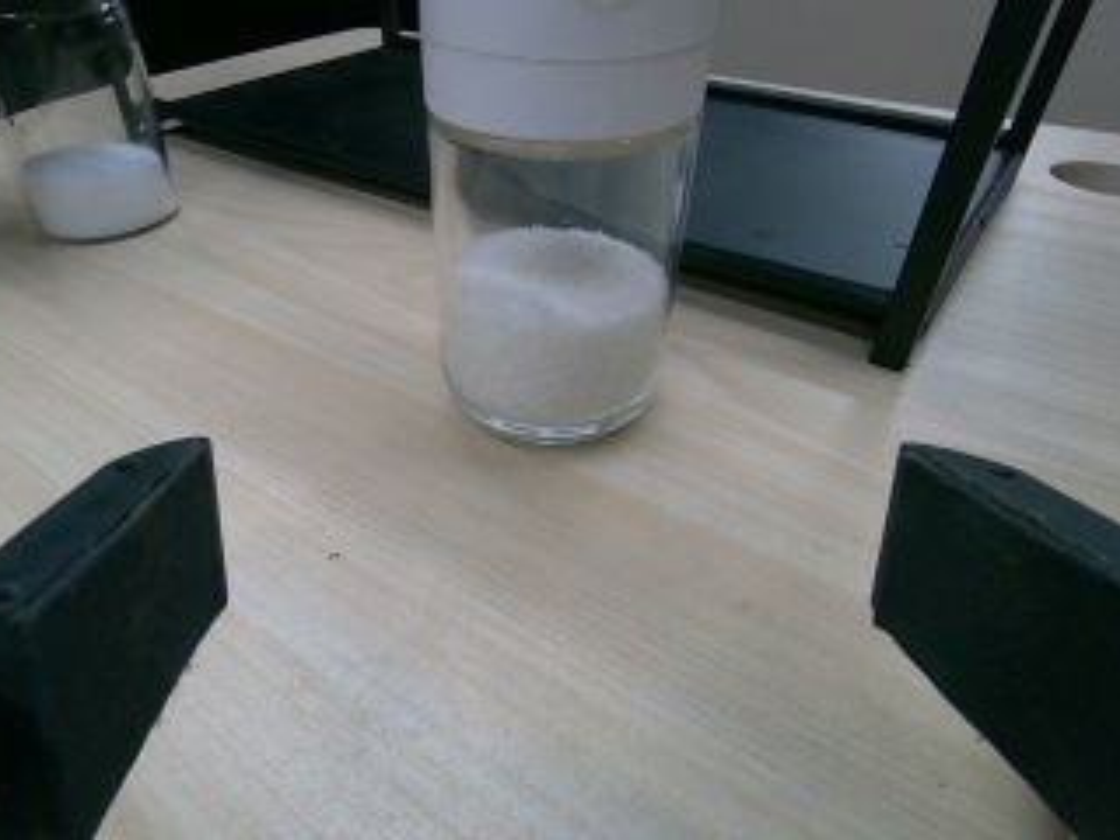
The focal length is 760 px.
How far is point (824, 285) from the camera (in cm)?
23.6
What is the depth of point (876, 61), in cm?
137.3
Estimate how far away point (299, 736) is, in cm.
13.7
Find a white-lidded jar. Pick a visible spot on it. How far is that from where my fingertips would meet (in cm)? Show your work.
Where the fingertips would meet: pixel (535, 464), depth ≈ 11.2 cm
White-lidded jar: pixel (565, 78), depth ≈ 13.8 cm
Ahead = object depth − fingertip depth = 13.8 − 11.2 = 2.6 cm
Right of the fingertips ≈ 0.8 cm
Down from the fingertips ≈ -6.8 cm
Total distance = √(ahead² + right² + down²) = √(2.6² + 0.8² + (-6.8)²) = 7.3 cm
